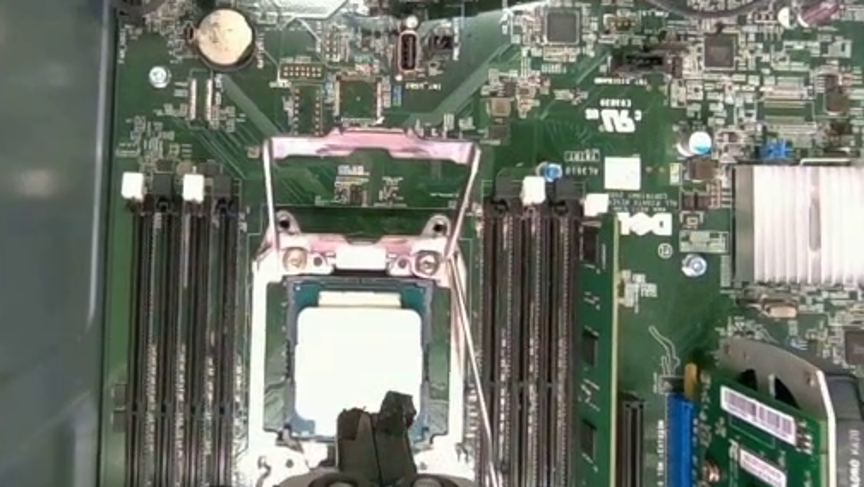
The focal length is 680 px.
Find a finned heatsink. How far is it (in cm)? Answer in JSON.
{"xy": [804, 220], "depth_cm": 24.0}
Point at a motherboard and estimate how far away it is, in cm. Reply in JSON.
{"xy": [571, 220], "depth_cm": 24.1}
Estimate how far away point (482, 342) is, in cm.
24.3
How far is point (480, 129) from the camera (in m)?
0.249
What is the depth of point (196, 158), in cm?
24.9
